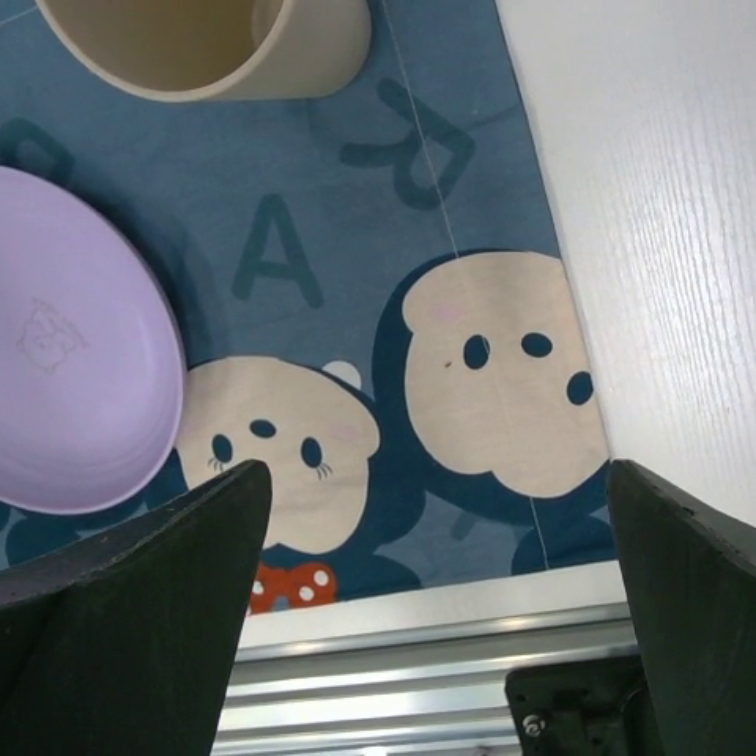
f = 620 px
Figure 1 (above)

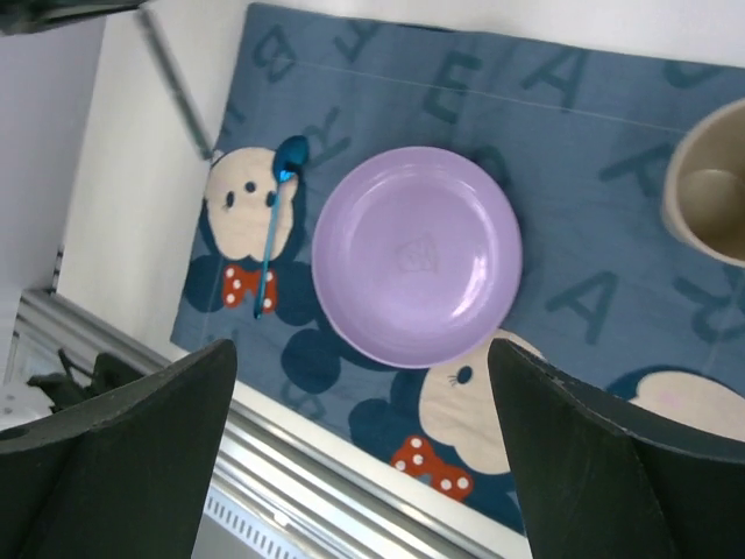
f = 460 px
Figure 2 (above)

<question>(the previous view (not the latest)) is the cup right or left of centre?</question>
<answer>Left.</answer>
